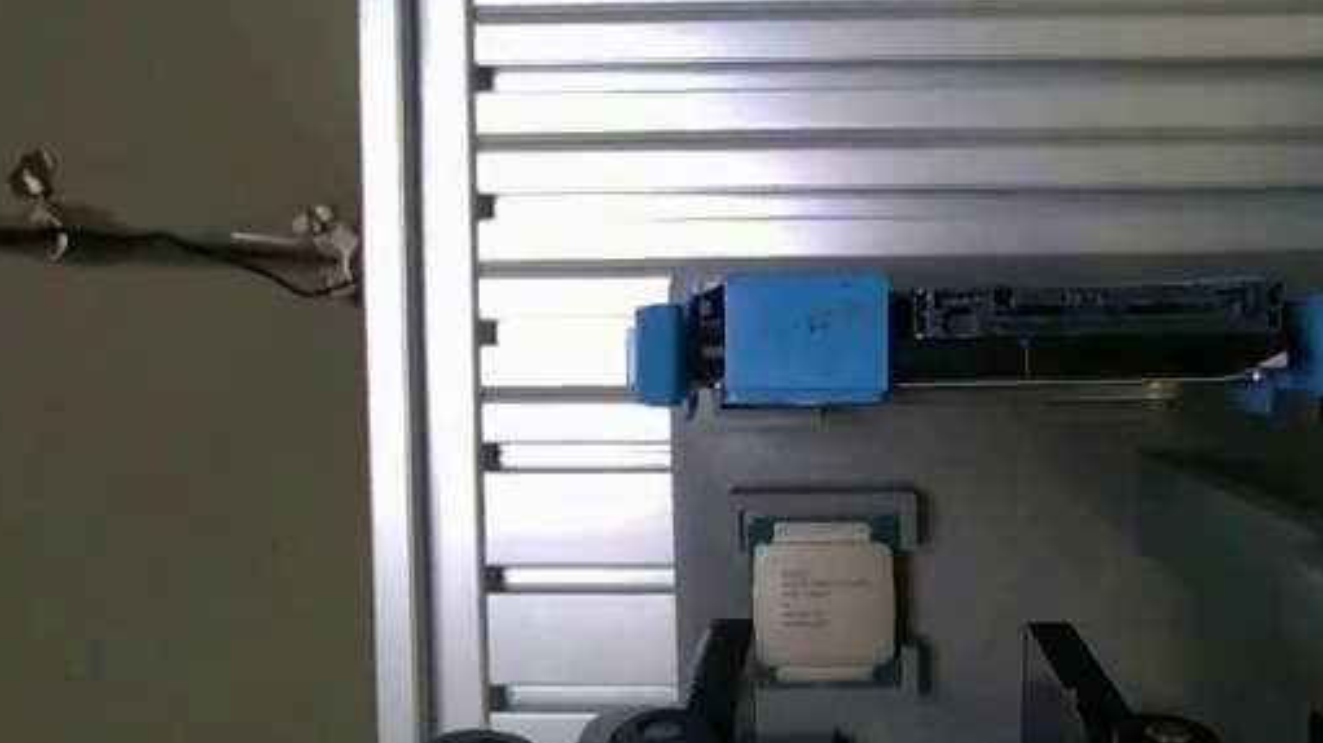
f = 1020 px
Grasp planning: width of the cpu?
The physical width of the cpu comes out to 43 mm.
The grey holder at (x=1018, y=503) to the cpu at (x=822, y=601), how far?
Measured point to point, the grey holder and the cpu are 68 mm apart.
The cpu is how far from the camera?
The camera sees the cpu at a depth of 301 mm.
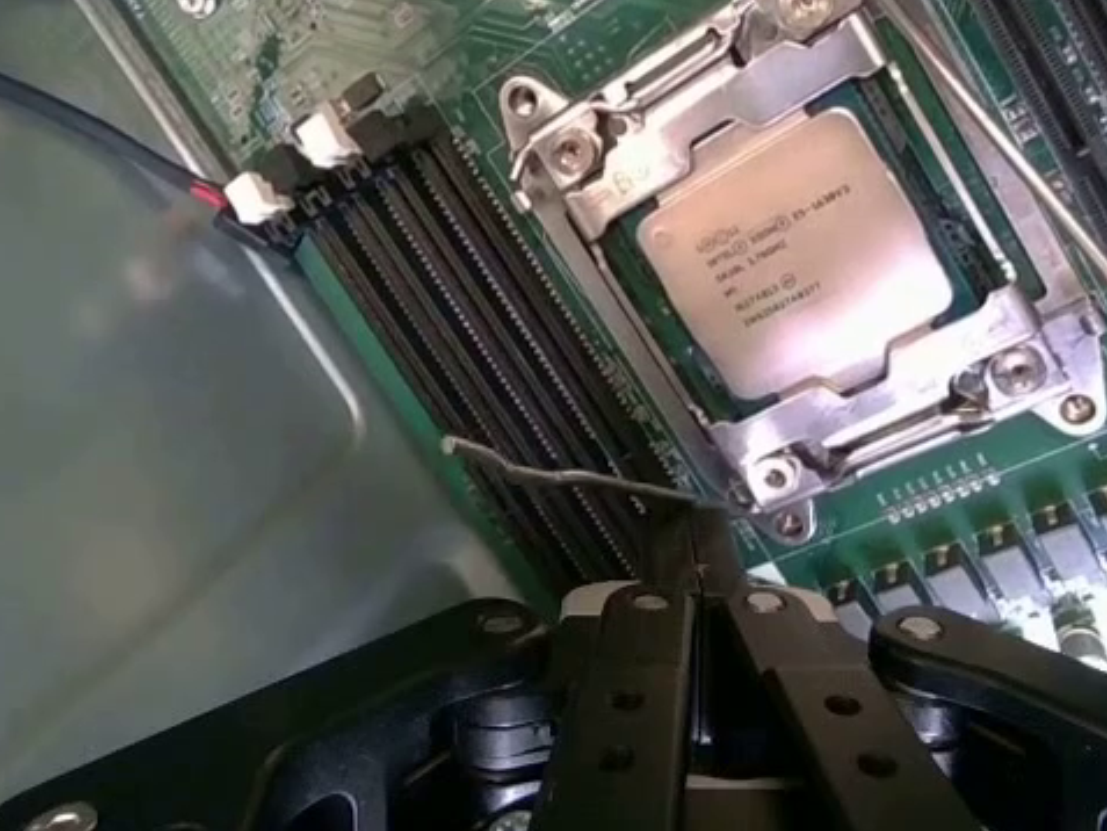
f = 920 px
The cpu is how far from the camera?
The camera sees the cpu at a depth of 154 mm.
